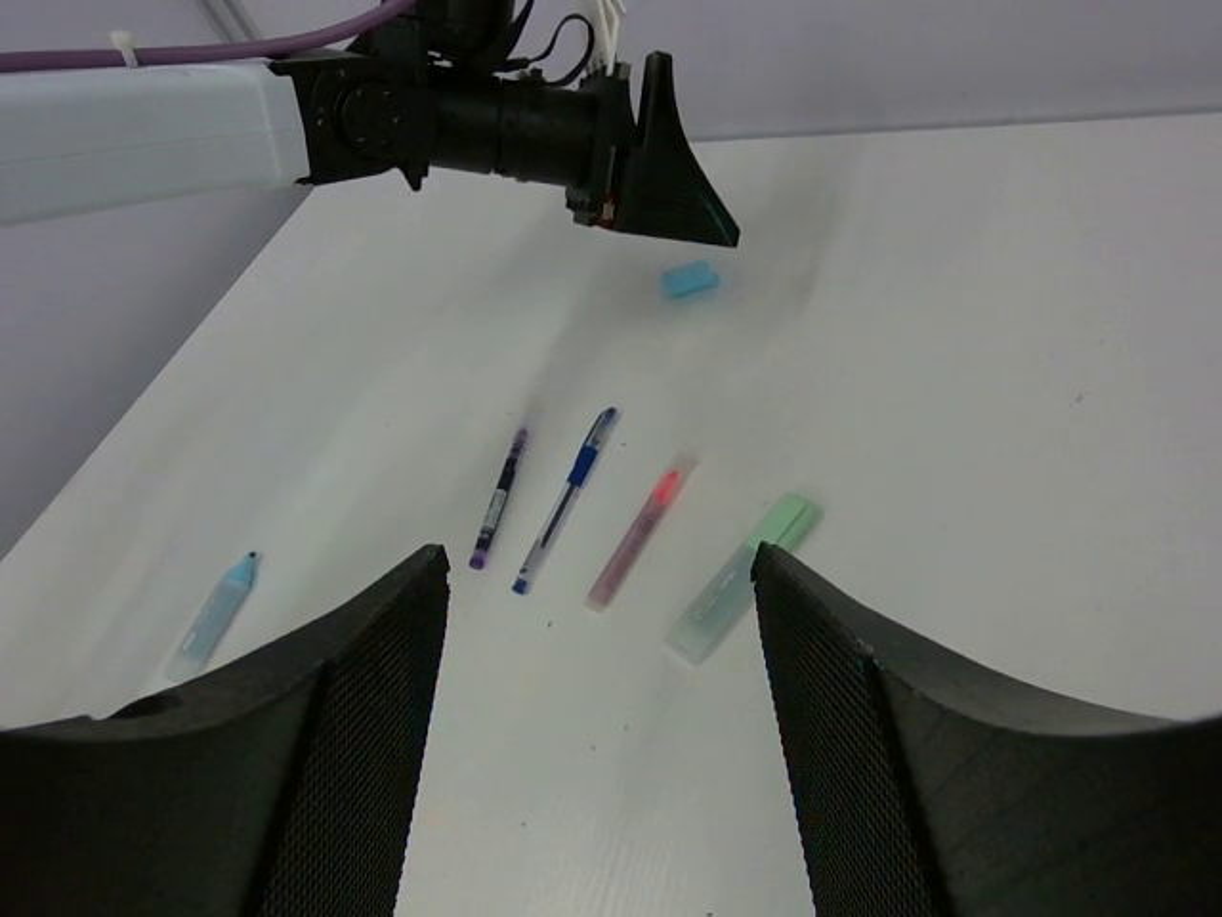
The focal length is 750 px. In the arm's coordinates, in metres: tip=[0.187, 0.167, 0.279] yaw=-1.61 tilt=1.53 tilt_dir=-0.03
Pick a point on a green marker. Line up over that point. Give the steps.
Green marker: at (728, 597)
Spot straight below the gripper: (773, 836)
Offset right in the picture ≈ -0.007 m
Offset up in the picture ≈ 0.128 m
Picture right, in the arm's axes = (cos(yaw), sin(yaw)) = (cos(-1.61), sin(-1.61)) = (-0.039, -0.999)
Picture up, in the arm's axes = (-sin(yaw), cos(yaw)) = (0.999, -0.039)
Move = offset right × picture right + offset up × picture up = -0.007 × (-0.039, -0.999) + 0.128 × (0.999, -0.039) = (0.128, 0.002) m
New position = tip + move = (0.187, 0.167) + (0.128, 0.002) = (0.315, 0.169) m
Distance to move = √(0.128² + 0.002²) = 0.128 m
Lined up to begin with (within 0.02 m)? 0.128 ≥ 0.02, so no
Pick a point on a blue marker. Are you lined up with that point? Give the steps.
Blue marker: at (600, 430)
Spot straight below the gripper: (773, 836)
Offset right in the picture ≈ -0.083 m
Offset up in the picture ≈ 0.267 m
Picture right, in the arm's axes = (cos(yaw), sin(yaw)) = (cos(-1.61), sin(-1.61)) = (-0.039, -0.999)
Picture up, in the arm's axes = (-sin(yaw), cos(yaw)) = (0.999, -0.039)
Move = offset right × picture right + offset up × picture up = -0.083 × (-0.039, -0.999) + 0.267 × (0.999, -0.039) = (0.270, 0.073) m
New position = tip + move = (0.187, 0.167) + (0.270, 0.073) = (0.457, 0.240) m
Distance to move = √(0.270² + 0.073²) = 0.280 m
Lined up (within 0.02 m)? 0.280 ≥ 0.02, so no
